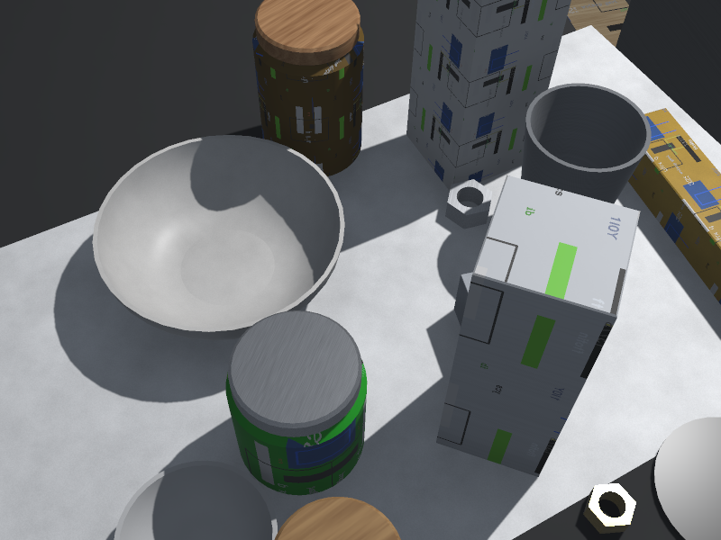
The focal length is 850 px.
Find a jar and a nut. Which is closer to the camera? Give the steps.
Jar: pixel (297, 401), depth ≈ 45.5 cm
Nut: pixel (469, 194), depth ≈ 65.9 cm
Comparison: 45.5 < 65.9
Closer: jar
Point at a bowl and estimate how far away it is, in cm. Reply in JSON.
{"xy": [218, 235], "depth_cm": 63.7}
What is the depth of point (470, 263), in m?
0.63
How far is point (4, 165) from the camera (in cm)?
68.0
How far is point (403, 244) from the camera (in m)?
0.64
